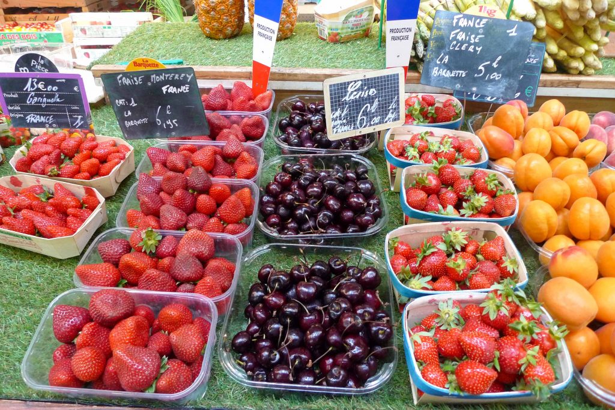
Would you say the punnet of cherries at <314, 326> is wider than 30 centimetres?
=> no
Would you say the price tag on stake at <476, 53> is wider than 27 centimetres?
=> no
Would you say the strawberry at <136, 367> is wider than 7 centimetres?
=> no
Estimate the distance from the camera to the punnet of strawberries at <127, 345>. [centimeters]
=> 45.9 centimetres
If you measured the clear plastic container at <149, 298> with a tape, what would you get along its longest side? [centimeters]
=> 18.5 centimetres
